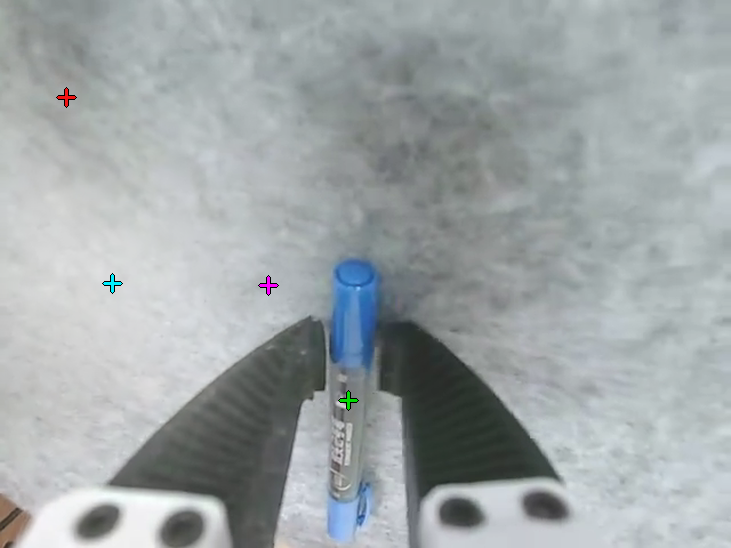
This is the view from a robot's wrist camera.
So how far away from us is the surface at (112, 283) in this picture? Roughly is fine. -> approximately 126 millimeters
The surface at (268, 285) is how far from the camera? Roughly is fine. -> approximately 115 millimeters
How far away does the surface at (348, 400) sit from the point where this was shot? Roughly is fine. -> approximately 127 millimeters
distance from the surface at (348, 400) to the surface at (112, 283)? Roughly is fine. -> approximately 64 millimeters
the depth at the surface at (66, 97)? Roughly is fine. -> approximately 92 millimeters
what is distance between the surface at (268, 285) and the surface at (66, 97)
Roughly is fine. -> approximately 52 millimeters
